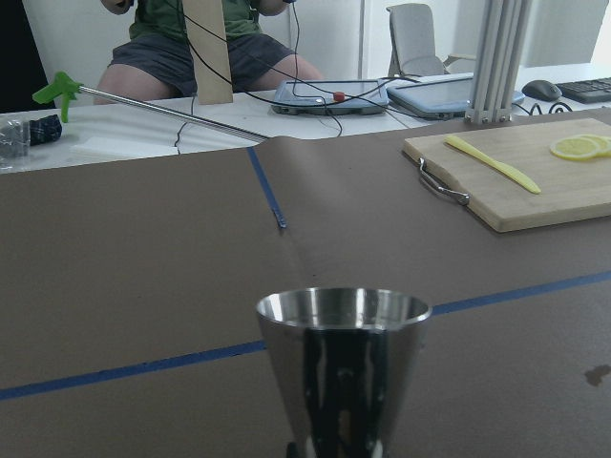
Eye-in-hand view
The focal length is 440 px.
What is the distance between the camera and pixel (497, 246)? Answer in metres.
about 0.438 m
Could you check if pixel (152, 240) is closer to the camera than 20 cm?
no
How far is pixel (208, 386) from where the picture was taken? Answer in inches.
about 12.0 in
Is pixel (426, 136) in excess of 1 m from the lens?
no
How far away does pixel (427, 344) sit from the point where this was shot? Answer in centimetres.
about 33.2 cm
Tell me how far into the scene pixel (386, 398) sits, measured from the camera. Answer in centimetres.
about 18.8 cm
